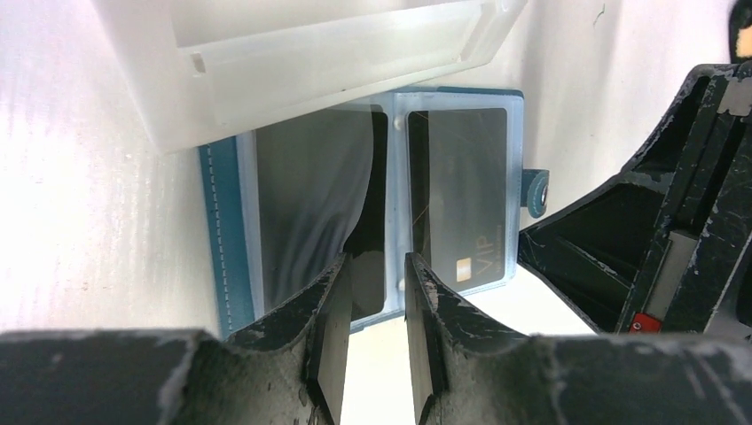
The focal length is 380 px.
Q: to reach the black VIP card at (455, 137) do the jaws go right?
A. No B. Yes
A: B
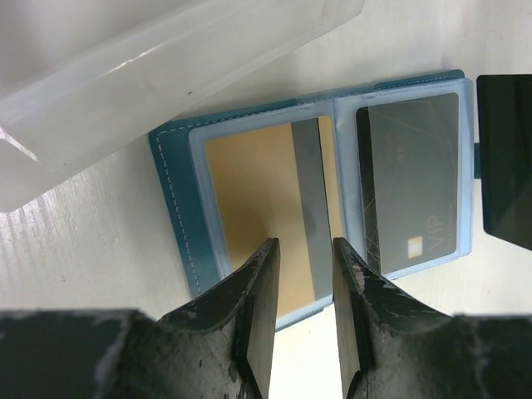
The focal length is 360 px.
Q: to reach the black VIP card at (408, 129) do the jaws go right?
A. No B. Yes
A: B
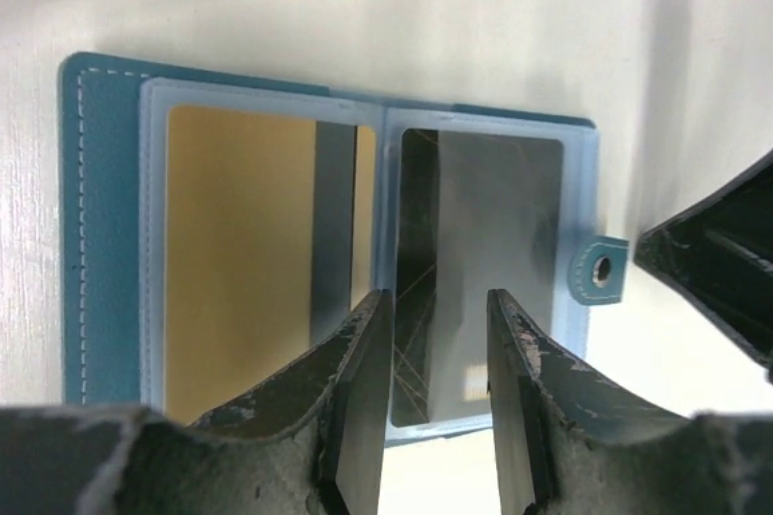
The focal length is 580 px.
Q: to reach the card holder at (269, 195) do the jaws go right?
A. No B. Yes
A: A
